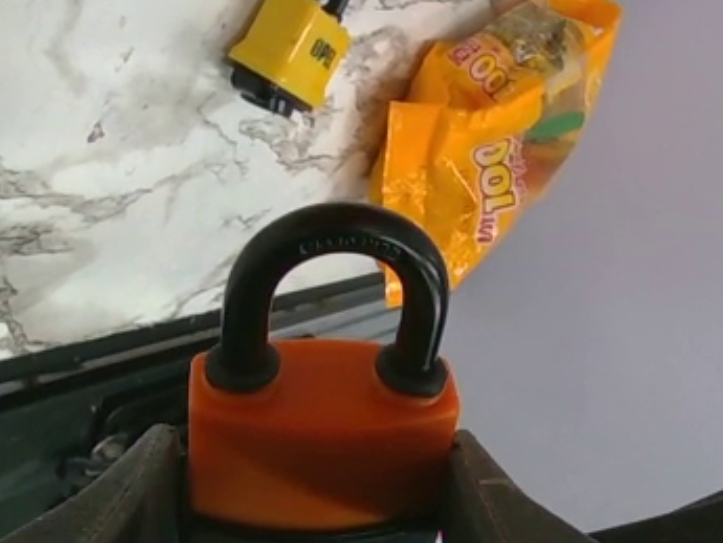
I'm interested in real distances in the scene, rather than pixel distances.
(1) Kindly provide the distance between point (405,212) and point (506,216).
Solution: 2.5 in
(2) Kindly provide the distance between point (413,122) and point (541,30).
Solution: 4.0 in
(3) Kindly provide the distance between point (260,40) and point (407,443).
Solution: 9.2 in
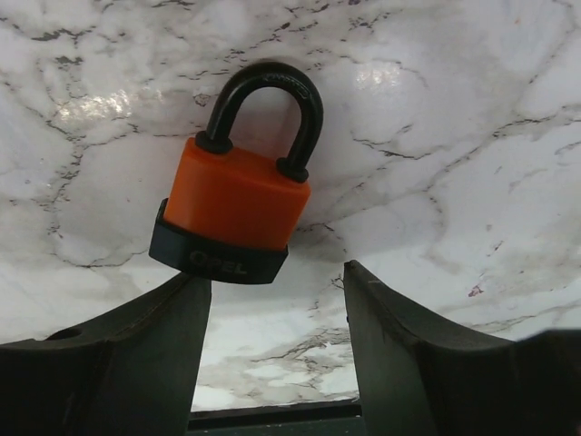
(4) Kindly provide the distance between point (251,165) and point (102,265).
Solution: 3.5 in
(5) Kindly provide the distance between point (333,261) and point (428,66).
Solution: 3.3 in
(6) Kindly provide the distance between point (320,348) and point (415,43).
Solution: 6.3 in
